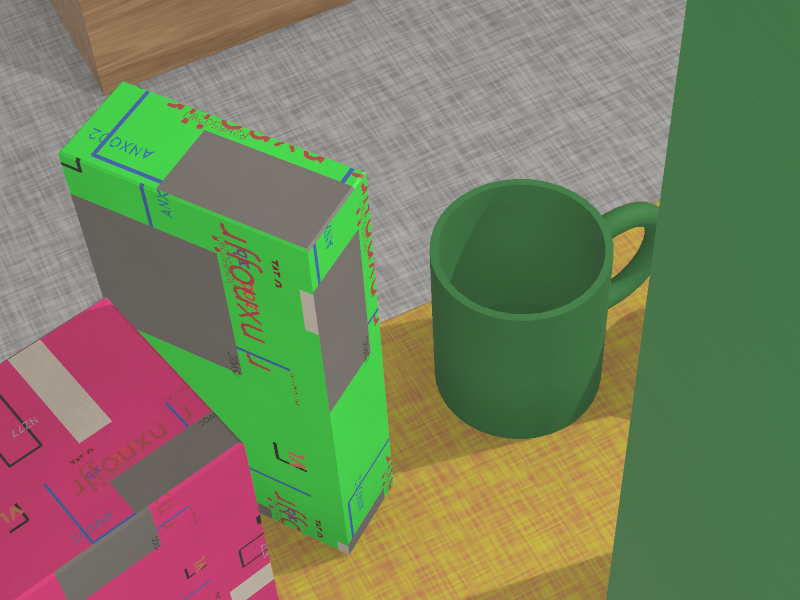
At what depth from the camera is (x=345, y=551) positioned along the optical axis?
60.1 cm

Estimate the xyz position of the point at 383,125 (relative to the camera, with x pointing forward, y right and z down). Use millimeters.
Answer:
(1919, -20, -212)

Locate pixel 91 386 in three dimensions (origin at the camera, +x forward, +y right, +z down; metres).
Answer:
(0.384, -0.075, 0.021)

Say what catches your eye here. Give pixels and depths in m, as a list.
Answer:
- mug (527, 272): 0.651 m

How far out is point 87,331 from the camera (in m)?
0.394

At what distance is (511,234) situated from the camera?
2.074 ft

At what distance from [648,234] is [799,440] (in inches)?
10.88

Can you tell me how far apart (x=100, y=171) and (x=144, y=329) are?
81 mm

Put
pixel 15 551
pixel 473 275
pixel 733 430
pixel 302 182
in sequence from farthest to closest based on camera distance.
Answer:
pixel 473 275 > pixel 302 182 > pixel 733 430 > pixel 15 551

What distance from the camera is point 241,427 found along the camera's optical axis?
1.857 feet

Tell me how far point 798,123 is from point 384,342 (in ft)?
1.207

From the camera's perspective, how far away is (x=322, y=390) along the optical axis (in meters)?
0.515

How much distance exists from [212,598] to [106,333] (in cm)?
7.5

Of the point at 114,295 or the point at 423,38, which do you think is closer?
the point at 114,295

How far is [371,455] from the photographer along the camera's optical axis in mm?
582

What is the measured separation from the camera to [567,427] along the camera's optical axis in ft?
2.079

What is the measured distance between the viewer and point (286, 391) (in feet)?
1.733

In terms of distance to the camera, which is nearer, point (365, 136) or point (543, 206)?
point (543, 206)
